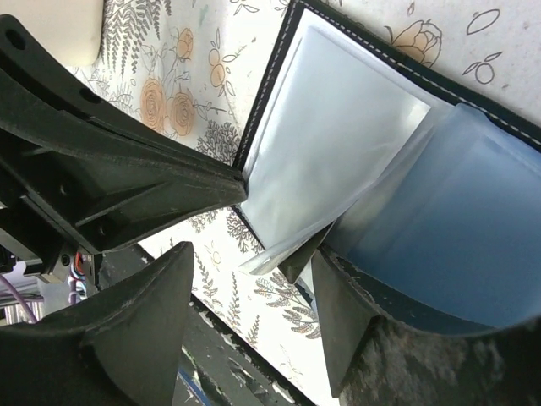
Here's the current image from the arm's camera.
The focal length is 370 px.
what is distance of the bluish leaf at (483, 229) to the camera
About 10.7 centimeters.
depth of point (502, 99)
About 10.2 centimeters.
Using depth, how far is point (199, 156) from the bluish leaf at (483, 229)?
About 11.8 centimeters.
